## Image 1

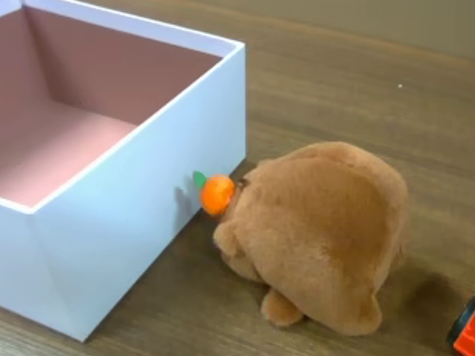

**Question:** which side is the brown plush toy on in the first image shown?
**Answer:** right

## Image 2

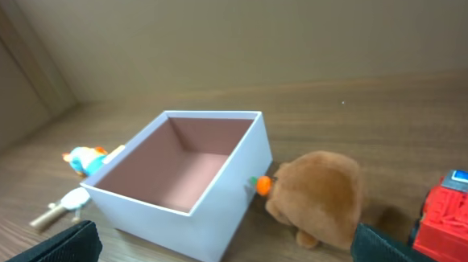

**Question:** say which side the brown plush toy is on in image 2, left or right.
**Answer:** right

